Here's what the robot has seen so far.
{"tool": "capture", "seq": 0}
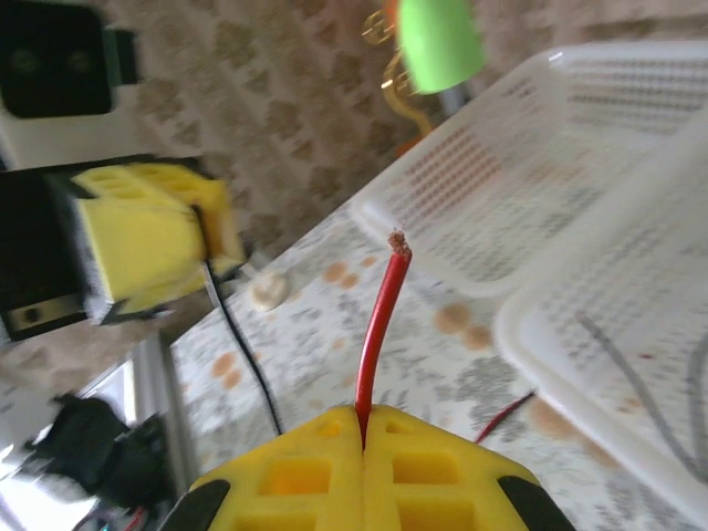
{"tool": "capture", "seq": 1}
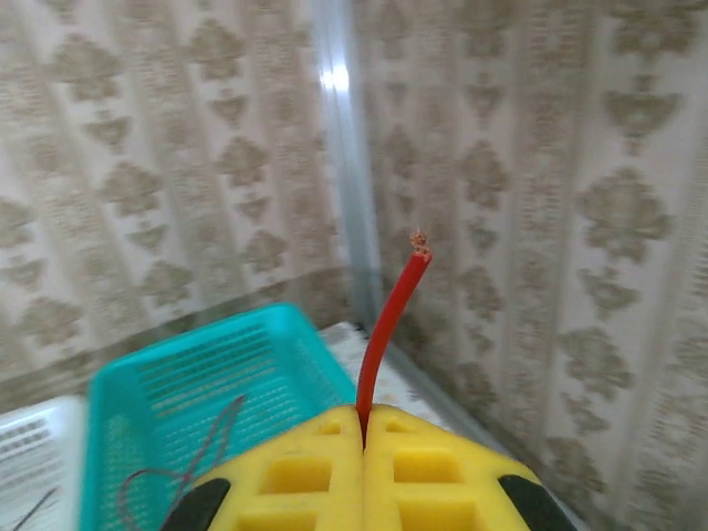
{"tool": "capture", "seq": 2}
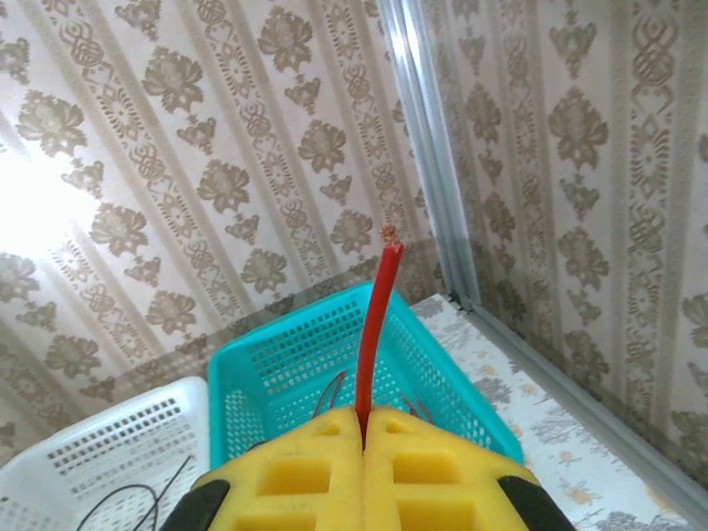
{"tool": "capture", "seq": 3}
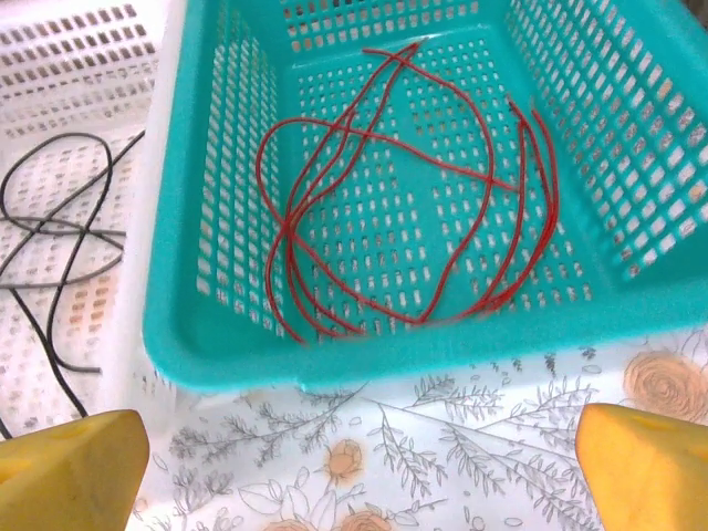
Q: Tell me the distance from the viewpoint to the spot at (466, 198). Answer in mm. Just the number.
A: 298
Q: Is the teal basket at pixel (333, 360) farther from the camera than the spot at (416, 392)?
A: Nope.
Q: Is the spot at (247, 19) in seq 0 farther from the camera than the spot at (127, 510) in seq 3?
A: Yep.
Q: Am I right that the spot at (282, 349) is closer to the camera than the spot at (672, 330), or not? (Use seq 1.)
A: Nope.
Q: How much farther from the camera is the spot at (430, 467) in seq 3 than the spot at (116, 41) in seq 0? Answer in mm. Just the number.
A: 49
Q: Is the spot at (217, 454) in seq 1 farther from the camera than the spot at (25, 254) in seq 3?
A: Yep.
